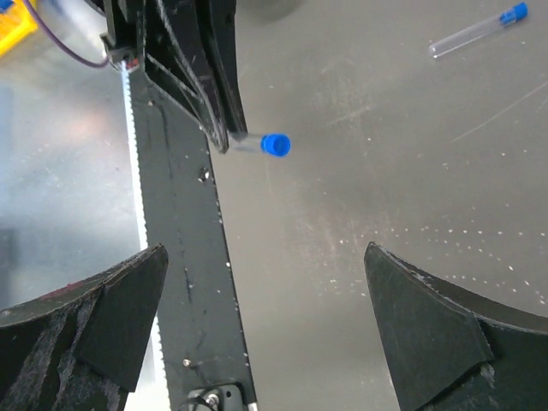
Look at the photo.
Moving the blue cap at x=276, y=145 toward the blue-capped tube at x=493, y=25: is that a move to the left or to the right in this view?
Right.
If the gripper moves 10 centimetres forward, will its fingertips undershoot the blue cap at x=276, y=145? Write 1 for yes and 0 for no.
0
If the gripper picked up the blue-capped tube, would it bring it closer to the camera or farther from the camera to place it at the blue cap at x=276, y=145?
Closer.
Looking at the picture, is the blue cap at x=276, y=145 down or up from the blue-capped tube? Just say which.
Down.
